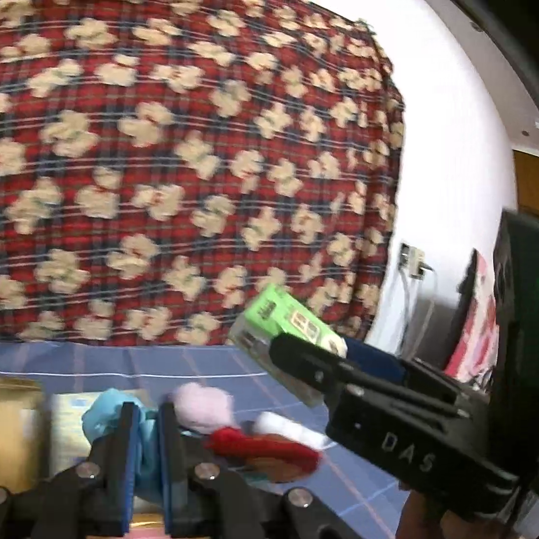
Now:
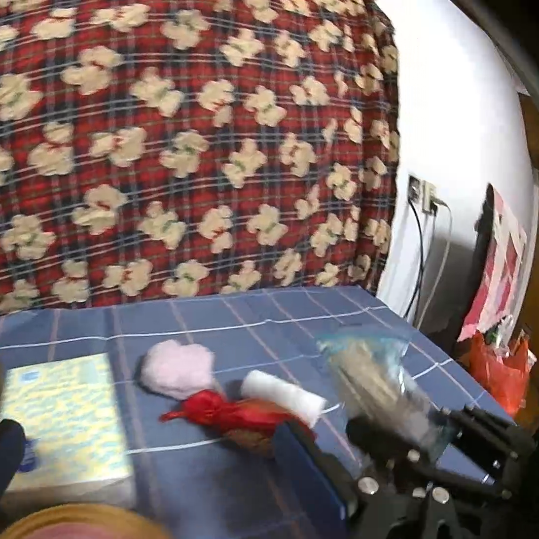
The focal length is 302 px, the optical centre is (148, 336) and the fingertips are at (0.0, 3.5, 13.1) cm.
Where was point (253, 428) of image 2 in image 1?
[276, 455]
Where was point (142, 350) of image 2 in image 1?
[164, 390]
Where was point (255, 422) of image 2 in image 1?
[278, 451]
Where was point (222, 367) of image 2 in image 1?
[237, 408]
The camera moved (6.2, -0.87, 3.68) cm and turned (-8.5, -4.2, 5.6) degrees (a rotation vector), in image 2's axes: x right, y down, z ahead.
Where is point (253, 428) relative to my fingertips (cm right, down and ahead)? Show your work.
Match in image 1: (276, 455)
Lens distortion: too large to triangulate
Estimated depth ≈ 20.6 cm
Right of the camera ≈ 7.7 cm
Down from the camera ≈ 6.8 cm
From the fingertips = (right, down, depth) - fingertips = (7.7, 6.8, 20.6) - (0.0, 3.5, 13.1) = (7.7, 3.3, 7.5) cm
Between the fingers? no
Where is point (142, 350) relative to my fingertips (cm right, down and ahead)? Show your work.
Match in image 1: (164, 390)
Lens distortion: small
With the camera's turn undone = (164, 390) rotated by (8.5, 4.2, -5.6) degrees = (189, 342)
Disparity in x = 189 - 142 = 47 px
Pixels from centre = 189 - 148 = 41 px
Depth = (focal length * move right - pixels from centre * move ahead) / disparity = (302 * 6.2 - 41 * 3.68) / 47 = (1872.4 - 150.88) / 47 = 1721.52 / 47 = 36.6 cm
Right of the camera = (x - centre x) * depth / focal length = (142 - 148) * 36.6 / 302 = -0.7 cm
Down from the camera = (y - centre y) * depth / focal length = (350 - 336) * 36.6 / 302 = 1.7 cm
From the fingertips = (right, down, depth) - fingertips = (-0.7, 1.7, 36.6) - (0.0, 3.5, 13.1) = (-0.7, -1.8, 23.5) cm
Between the fingers? no
